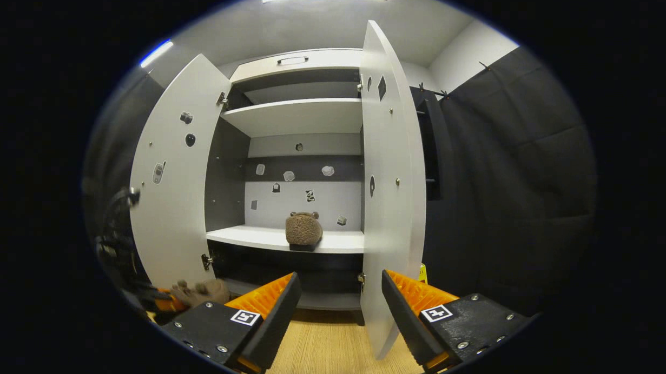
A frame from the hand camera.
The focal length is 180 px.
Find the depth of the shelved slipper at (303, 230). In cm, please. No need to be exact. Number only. 34
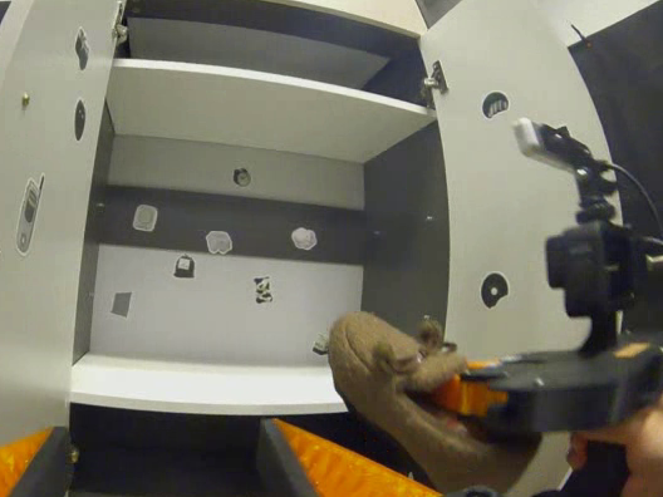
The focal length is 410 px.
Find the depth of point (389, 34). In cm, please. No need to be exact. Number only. 58
